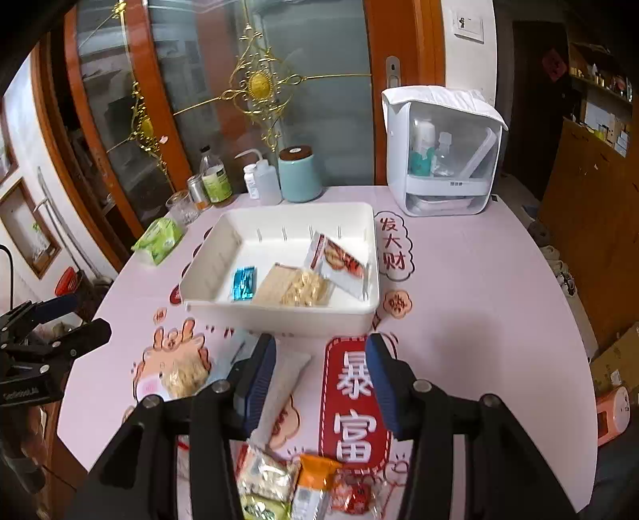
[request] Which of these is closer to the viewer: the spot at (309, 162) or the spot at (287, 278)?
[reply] the spot at (287, 278)
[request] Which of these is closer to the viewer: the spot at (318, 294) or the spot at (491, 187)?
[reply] the spot at (318, 294)
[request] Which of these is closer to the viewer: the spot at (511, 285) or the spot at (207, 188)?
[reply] the spot at (511, 285)
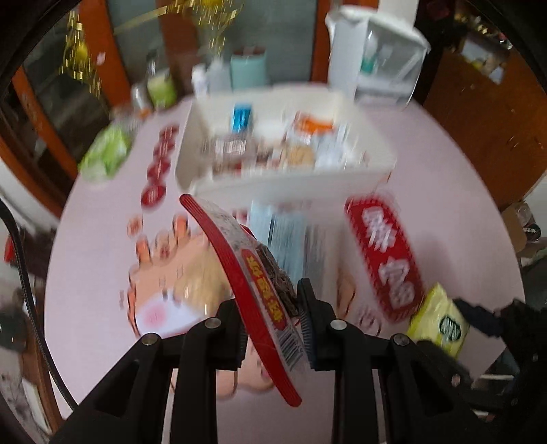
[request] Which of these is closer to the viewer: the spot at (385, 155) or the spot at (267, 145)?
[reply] the spot at (385, 155)
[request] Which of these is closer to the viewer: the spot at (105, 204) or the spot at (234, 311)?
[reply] the spot at (234, 311)
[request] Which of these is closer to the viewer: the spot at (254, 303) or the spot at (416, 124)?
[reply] the spot at (254, 303)
